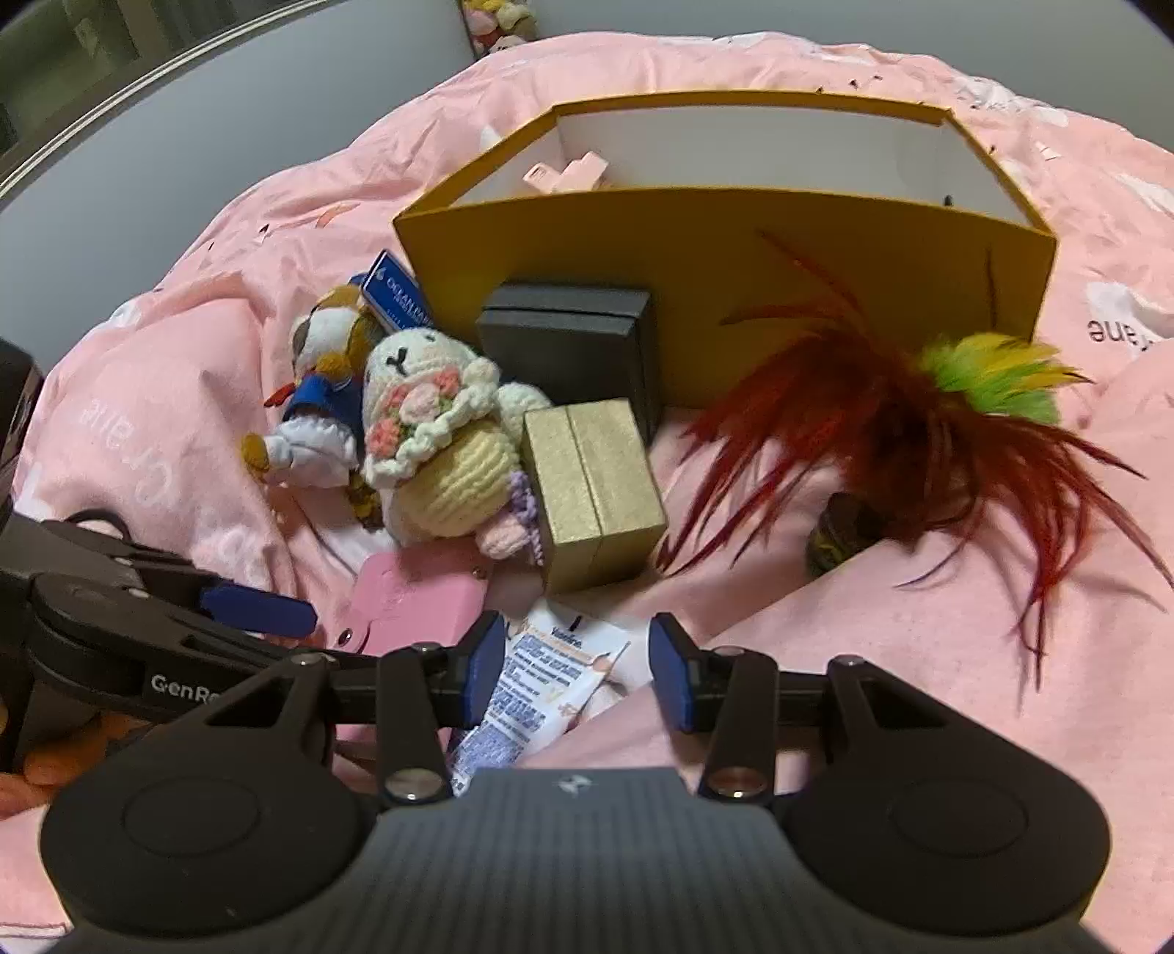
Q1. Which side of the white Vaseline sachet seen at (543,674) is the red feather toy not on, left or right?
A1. left

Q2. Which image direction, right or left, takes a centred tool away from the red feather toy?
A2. left

